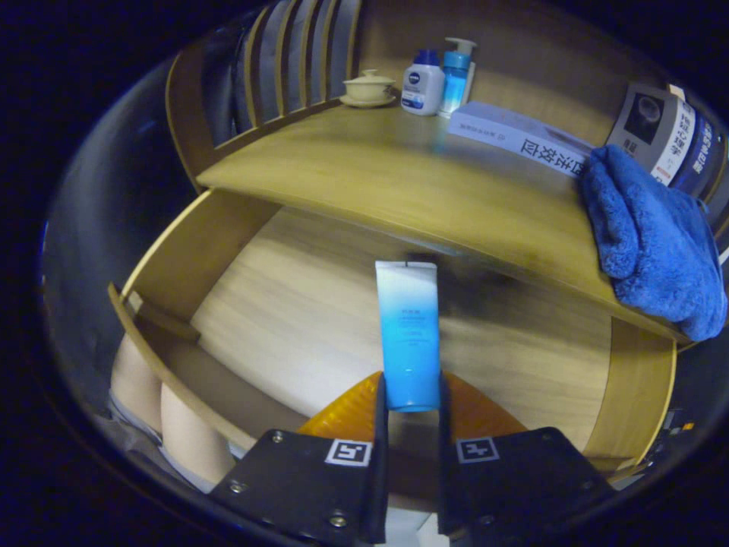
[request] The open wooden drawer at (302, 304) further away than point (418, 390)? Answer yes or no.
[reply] Yes.
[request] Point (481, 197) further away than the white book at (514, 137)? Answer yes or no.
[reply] No.
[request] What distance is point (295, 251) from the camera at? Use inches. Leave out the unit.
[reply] 10.8
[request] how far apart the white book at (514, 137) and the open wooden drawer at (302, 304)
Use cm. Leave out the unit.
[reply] 29.3
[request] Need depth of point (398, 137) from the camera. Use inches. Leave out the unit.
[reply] 8.4
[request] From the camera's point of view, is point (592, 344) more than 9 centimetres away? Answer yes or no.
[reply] Yes.
